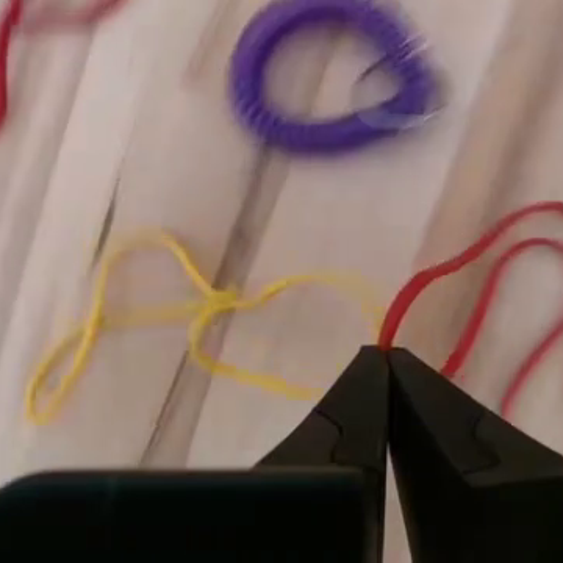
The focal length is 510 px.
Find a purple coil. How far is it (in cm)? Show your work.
Position in the image: (324, 135)
Edge pixels: (230, 76), (435, 76)
Size in pixels = 435 - 230 = 205 px
Physical size ~ 5.6 cm
Depth = focal length * physical size / size in pixels = 510 * 5.6 / 205 = 13.9 cm
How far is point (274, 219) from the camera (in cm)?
14.6
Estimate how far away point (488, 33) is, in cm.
13.6
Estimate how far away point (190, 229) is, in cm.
14.9
